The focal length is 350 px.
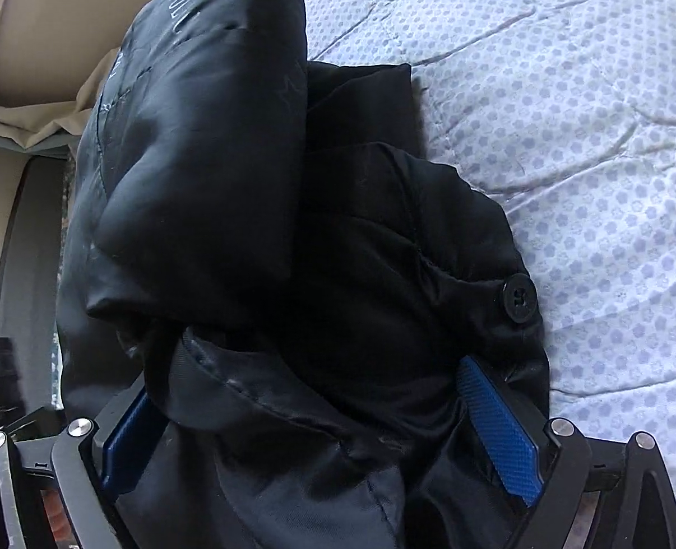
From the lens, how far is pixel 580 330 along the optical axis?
78 mm

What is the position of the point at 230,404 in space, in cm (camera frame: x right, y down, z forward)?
(-2.4, 2.9, 7.0)

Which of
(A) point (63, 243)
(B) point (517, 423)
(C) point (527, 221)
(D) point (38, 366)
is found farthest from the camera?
(A) point (63, 243)

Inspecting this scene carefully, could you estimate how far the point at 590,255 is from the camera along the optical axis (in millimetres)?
78

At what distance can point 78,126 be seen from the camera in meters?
0.675

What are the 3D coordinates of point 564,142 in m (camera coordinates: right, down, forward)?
(0.072, -0.040, 0.086)

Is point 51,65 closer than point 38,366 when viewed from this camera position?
Yes

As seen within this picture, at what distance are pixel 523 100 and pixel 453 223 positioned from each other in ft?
0.177

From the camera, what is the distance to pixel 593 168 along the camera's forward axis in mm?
79

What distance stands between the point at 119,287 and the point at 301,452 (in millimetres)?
58

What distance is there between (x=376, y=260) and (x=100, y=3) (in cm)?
98.2

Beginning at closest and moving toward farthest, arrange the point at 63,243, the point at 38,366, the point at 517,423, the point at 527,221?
1. the point at 517,423
2. the point at 527,221
3. the point at 38,366
4. the point at 63,243

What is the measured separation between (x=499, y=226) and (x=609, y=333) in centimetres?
4.6

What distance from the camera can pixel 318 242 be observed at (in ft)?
0.332

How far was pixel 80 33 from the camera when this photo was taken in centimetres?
55.2

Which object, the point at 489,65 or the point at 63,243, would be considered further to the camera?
the point at 63,243

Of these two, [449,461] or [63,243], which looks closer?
[449,461]

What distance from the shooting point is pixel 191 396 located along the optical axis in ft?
0.242

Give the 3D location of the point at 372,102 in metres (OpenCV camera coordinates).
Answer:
(0.014, -0.067, 0.123)

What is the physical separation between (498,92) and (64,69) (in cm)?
113.1

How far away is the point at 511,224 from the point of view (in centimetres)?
9.7

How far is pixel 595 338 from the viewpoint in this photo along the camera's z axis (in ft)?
0.244

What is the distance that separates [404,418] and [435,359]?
0.065 ft
